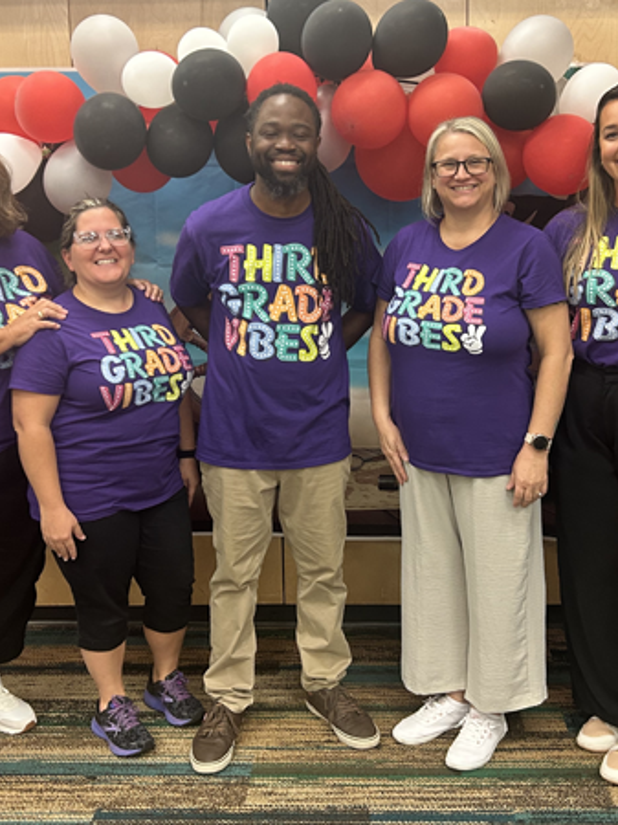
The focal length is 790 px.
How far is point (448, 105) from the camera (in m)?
2.18
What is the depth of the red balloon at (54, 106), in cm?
228.1
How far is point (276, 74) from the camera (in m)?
2.17
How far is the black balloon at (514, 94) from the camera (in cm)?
218.4
